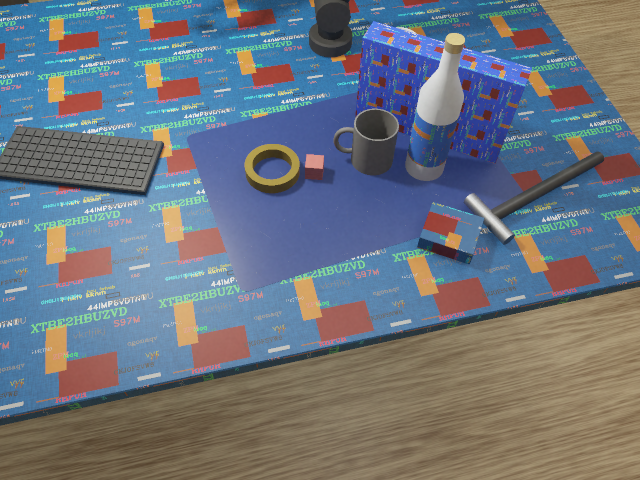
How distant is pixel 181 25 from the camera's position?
56.46 inches

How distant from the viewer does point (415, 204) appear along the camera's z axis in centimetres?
114.8

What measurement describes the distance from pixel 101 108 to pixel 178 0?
1.289 feet

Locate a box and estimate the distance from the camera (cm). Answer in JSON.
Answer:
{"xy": [451, 233], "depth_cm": 107.1}

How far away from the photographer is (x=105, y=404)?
1.548 meters

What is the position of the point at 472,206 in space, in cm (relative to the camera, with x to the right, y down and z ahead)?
(28.2, -6.2, 112.3)

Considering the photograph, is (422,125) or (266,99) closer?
(422,125)

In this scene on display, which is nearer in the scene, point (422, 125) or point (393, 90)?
point (422, 125)

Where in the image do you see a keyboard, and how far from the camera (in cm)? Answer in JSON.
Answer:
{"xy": [80, 160], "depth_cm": 117.3}

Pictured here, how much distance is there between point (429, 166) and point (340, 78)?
33.4 centimetres

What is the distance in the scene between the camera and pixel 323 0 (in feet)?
4.204

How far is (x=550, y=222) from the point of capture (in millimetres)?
1131

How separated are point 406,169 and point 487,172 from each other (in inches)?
6.28

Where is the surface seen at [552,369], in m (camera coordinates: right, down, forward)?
(0.621, 0.346, 1.625)

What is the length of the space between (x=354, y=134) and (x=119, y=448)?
37.99 inches

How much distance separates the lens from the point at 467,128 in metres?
1.168

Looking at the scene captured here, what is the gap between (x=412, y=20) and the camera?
146.2 centimetres

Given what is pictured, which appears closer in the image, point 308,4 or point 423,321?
point 423,321

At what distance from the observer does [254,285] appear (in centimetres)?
104.2
